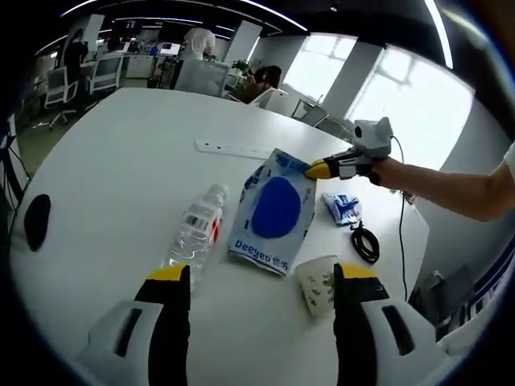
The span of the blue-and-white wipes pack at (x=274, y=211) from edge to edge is thirteen centimetres.
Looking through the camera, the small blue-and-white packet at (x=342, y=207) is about forty-three centimetres away.
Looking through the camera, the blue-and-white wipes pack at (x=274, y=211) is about twenty-eight centimetres away.
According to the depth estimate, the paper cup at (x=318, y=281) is twenty centimetres from the camera.
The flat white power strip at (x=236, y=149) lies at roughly forty-seven centimetres from the camera.
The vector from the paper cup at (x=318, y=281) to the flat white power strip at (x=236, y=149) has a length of thirty-nine centimetres.
